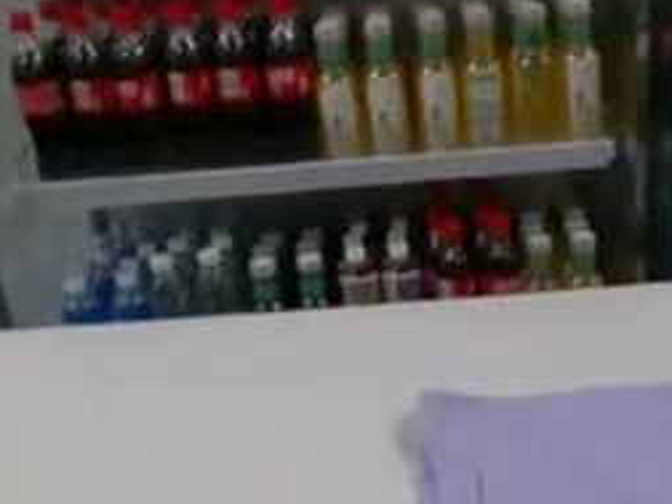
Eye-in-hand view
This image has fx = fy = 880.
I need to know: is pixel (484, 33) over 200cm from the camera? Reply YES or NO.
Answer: NO.
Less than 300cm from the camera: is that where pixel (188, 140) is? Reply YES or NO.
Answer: YES.
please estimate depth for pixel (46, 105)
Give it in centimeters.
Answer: 135.3cm.
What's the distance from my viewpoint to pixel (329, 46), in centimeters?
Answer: 131.0cm.
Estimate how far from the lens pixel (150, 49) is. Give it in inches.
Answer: 52.2in.
